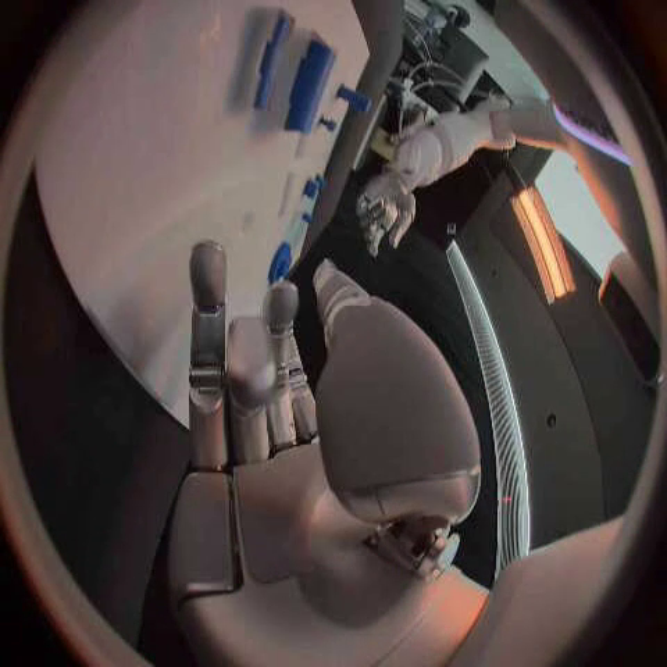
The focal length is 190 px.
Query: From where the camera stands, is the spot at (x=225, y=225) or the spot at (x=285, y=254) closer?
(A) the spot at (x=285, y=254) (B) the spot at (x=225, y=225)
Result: B
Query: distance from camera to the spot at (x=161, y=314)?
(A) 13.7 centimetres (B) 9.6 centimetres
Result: B
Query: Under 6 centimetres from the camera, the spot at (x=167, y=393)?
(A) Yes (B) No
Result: B
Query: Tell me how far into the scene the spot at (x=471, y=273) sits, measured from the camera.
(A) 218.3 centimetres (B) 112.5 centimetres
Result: A
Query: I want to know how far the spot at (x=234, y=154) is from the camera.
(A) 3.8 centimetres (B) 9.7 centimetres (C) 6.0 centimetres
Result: B
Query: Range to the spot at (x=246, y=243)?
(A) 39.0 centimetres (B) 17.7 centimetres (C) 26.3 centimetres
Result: B
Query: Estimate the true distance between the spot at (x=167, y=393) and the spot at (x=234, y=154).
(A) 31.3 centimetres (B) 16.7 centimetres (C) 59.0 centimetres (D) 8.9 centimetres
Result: B
